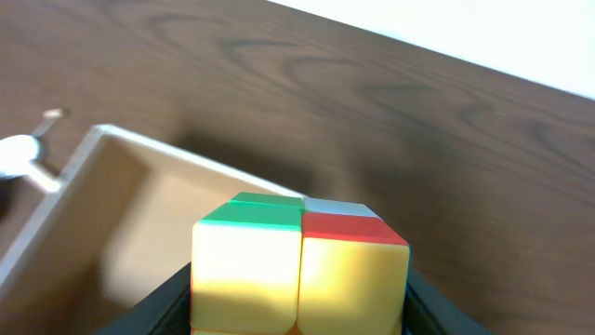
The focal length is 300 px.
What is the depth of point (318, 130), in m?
0.37
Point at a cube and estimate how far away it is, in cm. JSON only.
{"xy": [354, 250], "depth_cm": 6.8}
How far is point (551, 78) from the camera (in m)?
0.40
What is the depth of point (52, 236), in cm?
24.2
